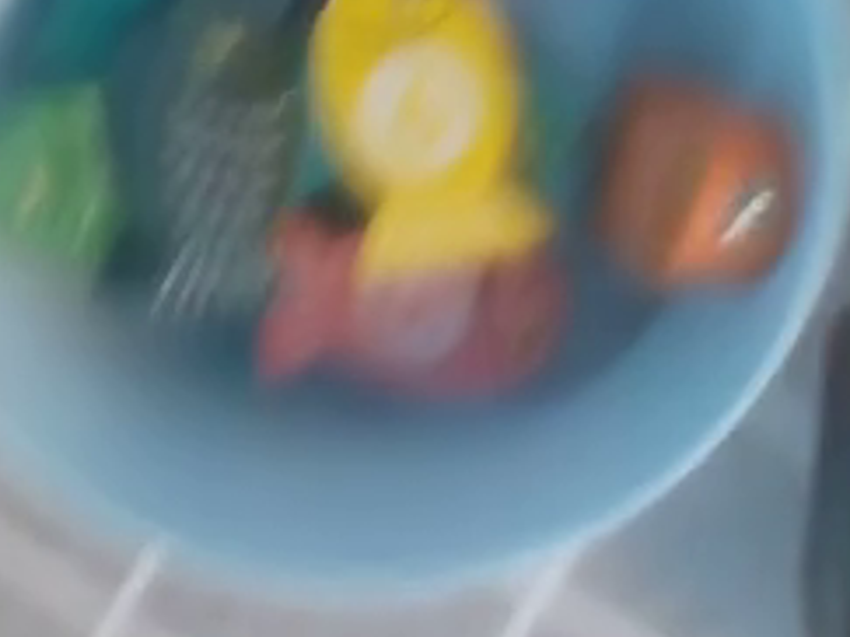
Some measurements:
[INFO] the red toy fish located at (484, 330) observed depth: 0.269 m
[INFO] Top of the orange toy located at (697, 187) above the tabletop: 0.035 m
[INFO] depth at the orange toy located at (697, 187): 0.251 m
